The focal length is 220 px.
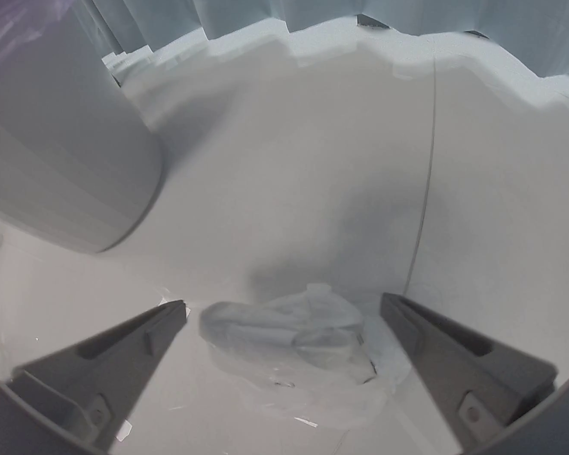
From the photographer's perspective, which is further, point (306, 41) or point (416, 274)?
point (306, 41)

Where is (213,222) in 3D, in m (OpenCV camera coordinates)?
(-0.066, -0.004, 0.202)

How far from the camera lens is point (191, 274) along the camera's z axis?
183mm

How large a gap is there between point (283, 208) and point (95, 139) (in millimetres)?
177

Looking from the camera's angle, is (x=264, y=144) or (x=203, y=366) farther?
(x=264, y=144)

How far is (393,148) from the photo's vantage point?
0.645ft

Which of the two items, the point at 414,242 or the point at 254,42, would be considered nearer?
the point at 414,242

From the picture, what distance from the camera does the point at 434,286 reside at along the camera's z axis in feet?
0.468

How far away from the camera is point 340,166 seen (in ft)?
0.655

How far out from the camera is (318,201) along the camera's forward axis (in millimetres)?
190

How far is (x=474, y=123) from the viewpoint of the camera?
0.189 m

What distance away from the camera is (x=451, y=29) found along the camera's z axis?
0.678 ft

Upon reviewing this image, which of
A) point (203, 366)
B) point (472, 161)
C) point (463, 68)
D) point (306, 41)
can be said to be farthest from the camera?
point (306, 41)

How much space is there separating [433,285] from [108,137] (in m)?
0.294

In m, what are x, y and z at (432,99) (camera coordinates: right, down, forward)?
(0.184, -0.151, 0.213)

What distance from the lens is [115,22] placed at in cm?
35.7

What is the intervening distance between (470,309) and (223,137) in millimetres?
292

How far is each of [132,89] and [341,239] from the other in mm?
563

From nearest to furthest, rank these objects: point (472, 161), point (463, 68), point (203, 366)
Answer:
point (203, 366) < point (472, 161) < point (463, 68)

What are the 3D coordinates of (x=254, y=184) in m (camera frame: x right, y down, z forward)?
(-0.029, -0.041, 0.211)

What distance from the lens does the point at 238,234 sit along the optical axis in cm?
19.2

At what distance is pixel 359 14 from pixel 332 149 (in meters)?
0.348

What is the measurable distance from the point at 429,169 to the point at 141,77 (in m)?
0.622
